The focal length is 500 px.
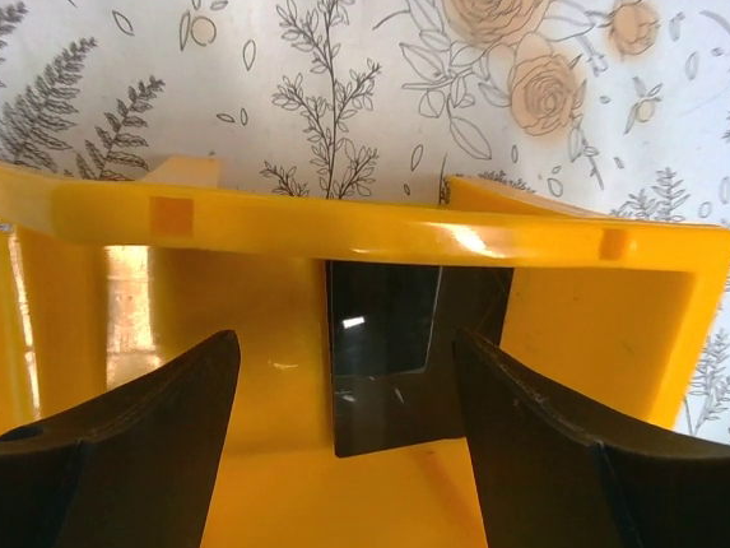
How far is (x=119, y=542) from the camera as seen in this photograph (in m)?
0.07

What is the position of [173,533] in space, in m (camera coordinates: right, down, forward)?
(-0.037, 0.051, 0.095)

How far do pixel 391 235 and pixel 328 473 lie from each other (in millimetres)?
124

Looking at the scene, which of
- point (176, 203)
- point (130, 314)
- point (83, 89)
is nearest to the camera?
point (176, 203)

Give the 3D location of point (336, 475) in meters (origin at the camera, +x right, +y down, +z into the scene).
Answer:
(-0.010, 0.075, 0.184)

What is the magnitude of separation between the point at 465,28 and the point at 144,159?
11.0cm

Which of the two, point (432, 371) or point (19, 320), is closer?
point (19, 320)

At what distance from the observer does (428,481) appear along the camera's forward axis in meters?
0.19

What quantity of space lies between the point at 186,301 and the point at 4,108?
0.07m

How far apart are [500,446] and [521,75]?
12.6 centimetres

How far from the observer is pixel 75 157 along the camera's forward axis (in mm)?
143

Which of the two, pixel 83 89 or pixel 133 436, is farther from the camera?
pixel 83 89

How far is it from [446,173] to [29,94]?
0.13 m

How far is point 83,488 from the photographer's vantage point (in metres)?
0.06

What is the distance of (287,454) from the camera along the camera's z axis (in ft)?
0.63

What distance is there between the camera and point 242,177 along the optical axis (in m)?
0.16

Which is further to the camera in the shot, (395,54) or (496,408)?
(395,54)

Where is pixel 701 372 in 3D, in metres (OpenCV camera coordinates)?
(0.161, 0.047, 0.242)

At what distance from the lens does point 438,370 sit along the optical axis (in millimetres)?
194

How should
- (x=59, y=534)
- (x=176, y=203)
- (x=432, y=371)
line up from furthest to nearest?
(x=432, y=371) > (x=176, y=203) > (x=59, y=534)

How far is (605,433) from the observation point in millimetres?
75

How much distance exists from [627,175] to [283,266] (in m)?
0.14

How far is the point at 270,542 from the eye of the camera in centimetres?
15.4
